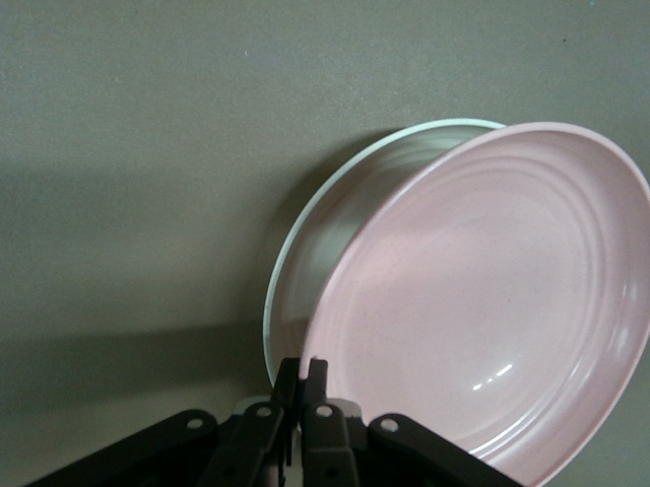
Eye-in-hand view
The depth at the spot at (200, 335) is 7.8 inches.
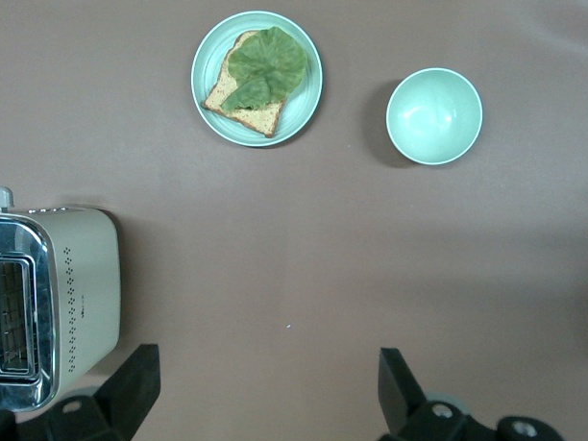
The depth at the spot at (100, 249) is 21.5 inches.
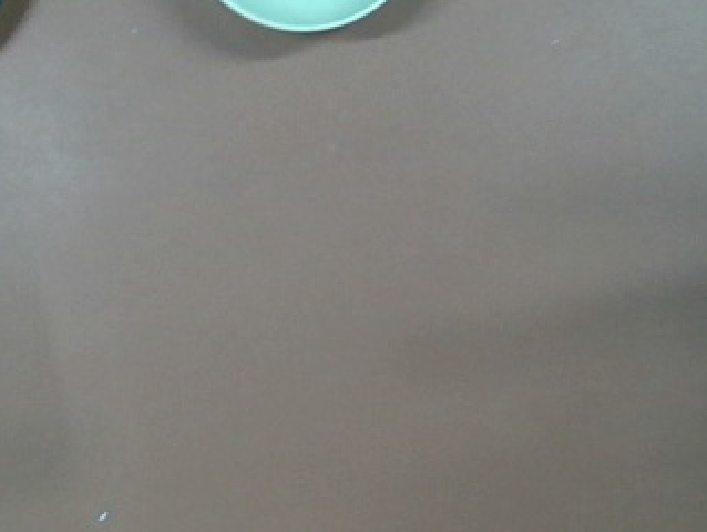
The depth at the spot at (603, 298) is 21.3 inches.
